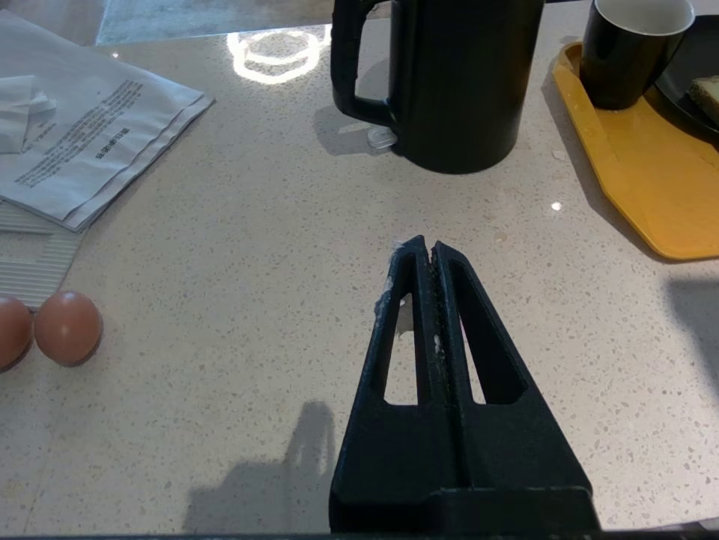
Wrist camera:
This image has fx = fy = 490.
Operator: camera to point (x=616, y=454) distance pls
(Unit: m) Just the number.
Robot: 0.342
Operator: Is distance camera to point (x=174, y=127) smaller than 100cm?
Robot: yes
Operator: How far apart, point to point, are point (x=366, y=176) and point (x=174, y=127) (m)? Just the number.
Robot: 0.224
